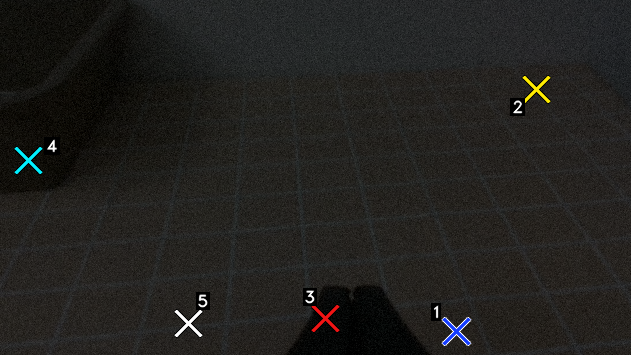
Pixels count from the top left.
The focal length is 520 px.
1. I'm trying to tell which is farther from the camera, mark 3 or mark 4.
Mark 4
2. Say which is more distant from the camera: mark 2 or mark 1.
Mark 2
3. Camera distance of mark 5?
306 millimetres
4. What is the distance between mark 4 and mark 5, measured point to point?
183 millimetres
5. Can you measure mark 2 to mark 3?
494 millimetres
